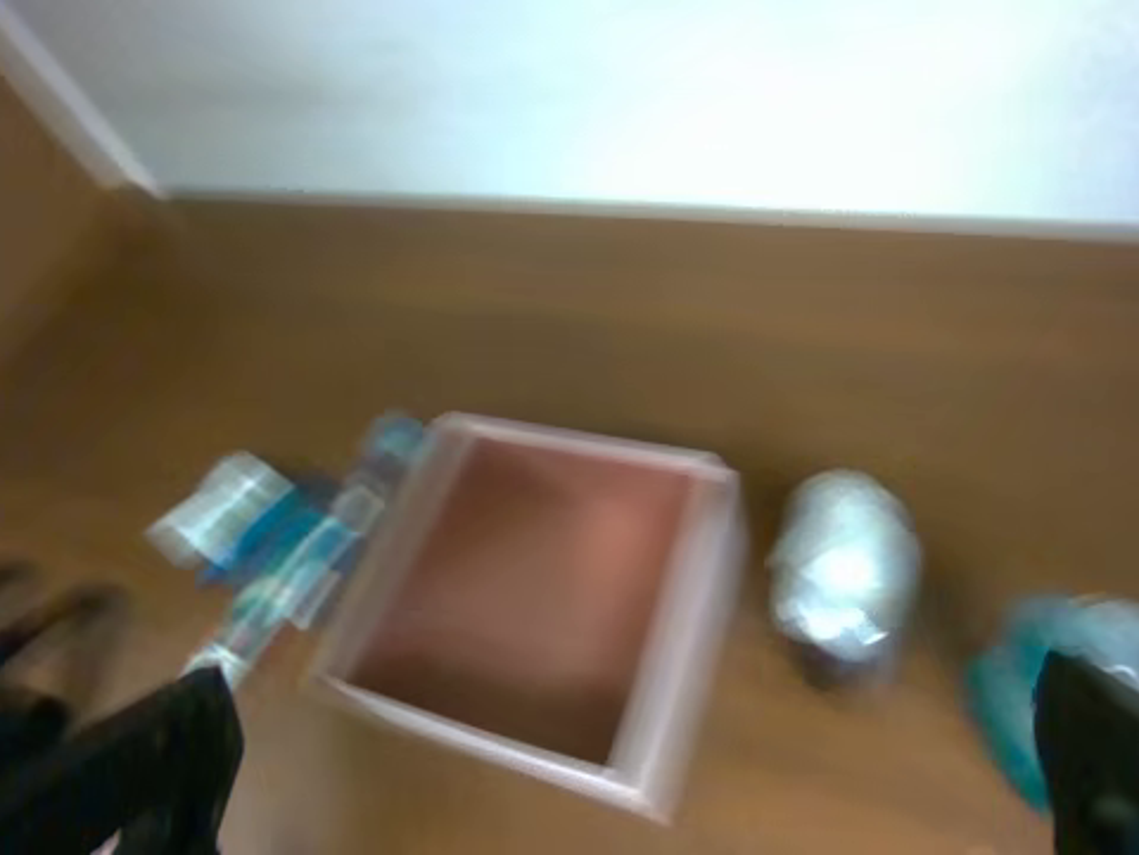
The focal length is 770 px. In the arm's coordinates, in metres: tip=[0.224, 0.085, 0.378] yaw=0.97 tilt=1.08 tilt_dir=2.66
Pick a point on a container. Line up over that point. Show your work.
Container: pixel (525, 630)
Going straight down, the gripper lands: below the picture
Error right in the picture: about -0.143 m
Error up in the picture: about 0.171 m
Picture right, in the arm's axes = (cos(yaw), sin(yaw)) = (cos(0.97), sin(0.97)) = (0.565, 0.825)
Picture up, in the arm's axes = (-sin(yaw), cos(yaw)) = (-0.825, 0.565)
Move = error right * picture right + error up * picture up = -0.143 * (0.565, 0.825) + 0.171 * (-0.825, 0.565) = (-0.222, -0.021) m
Goal = tip + move = (0.224, 0.085) + (-0.222, -0.021) = (0.002, 0.064) m
Length of the move = sqrt((-0.222)^2 + (-0.021)^2) = 0.223 m
Already lined up (within 0.02 m)? 0.223 >= 0.02, so no
